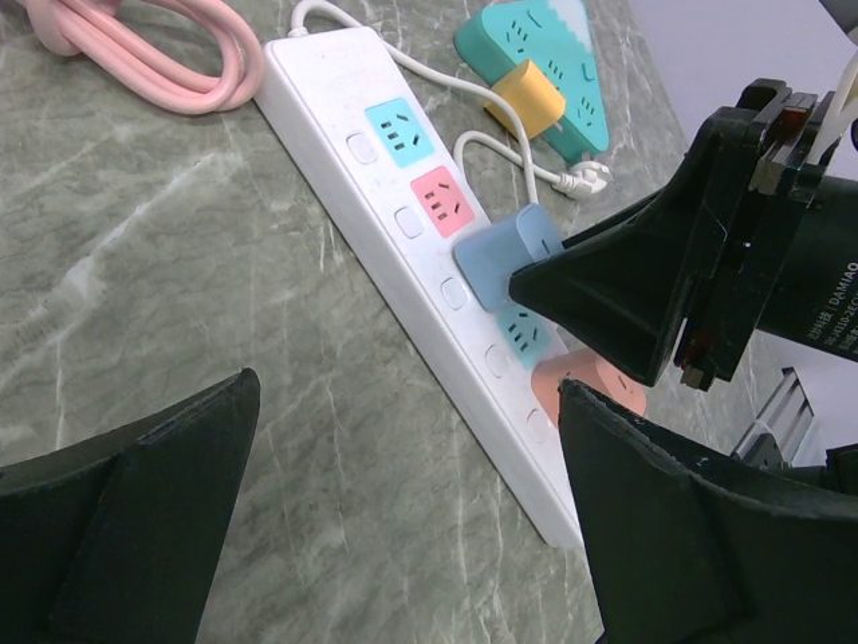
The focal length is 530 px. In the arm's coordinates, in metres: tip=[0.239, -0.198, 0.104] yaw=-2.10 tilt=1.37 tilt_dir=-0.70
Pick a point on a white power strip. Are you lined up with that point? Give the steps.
White power strip: at (335, 97)
Where the gripper would land if lowered straight down: (269, 440)
Error right in the picture: about -0.006 m, ignoring height (the point only appears right of the landing spot because of the viewpoint)
Error up in the picture: about 0.157 m
Picture right, in the arm's axes = (cos(yaw), sin(yaw)) = (cos(-2.10), sin(-2.10)) = (-0.505, -0.863)
Picture up, in the arm's axes = (-sin(yaw), cos(yaw)) = (0.863, -0.505)
Move = error right * picture right + error up * picture up = -0.006 * (-0.505, -0.863) + 0.157 * (0.863, -0.505) = (0.139, -0.074) m
Target = tip + move = (0.239, -0.198) + (0.139, -0.074) = (0.378, -0.272) m
Length of the move = sqrt(0.139^2 + (-0.074)^2) = 0.157 m
Lined up (within 0.02 m)? 0.157 >= 0.02, so no
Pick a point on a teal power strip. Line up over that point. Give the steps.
Teal power strip: at (546, 32)
Where the gripper would land if lowered straight down: (269, 440)
Error right in the picture: about 0.152 m
Error up in the picture: about 0.325 m
Picture right, in the arm's axes = (cos(yaw), sin(yaw)) = (cos(-2.10), sin(-2.10)) = (-0.505, -0.863)
Picture up, in the arm's axes = (-sin(yaw), cos(yaw)) = (0.863, -0.505)
Move = error right * picture right + error up * picture up = 0.152 * (-0.505, -0.863) + 0.325 * (0.863, -0.505) = (0.204, -0.295) m
Target = tip + move = (0.239, -0.198) + (0.204, -0.295) = (0.443, -0.493) m
Length of the move = sqrt(0.204^2 + (-0.295)^2) = 0.359 m
Already lined up (within 0.02 m)? 0.359 >= 0.02, so no
